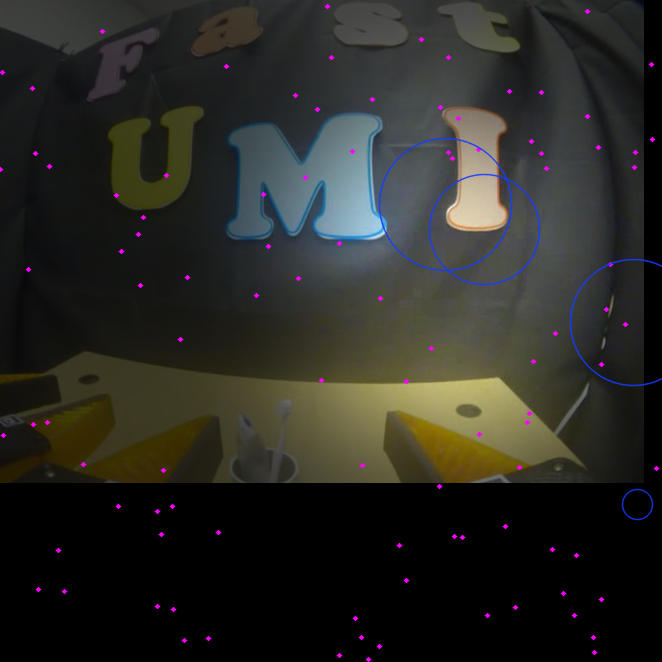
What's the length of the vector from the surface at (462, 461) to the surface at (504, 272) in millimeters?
614 millimetres

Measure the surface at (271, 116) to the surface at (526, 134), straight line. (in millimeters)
584 millimetres

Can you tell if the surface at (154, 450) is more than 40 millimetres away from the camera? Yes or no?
yes

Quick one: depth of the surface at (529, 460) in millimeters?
320 millimetres

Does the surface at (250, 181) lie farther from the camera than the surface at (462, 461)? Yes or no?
yes

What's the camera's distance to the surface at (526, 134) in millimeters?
594 millimetres

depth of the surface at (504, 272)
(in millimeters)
599 millimetres

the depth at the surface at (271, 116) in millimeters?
691 millimetres

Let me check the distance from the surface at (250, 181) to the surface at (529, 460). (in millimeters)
817 millimetres

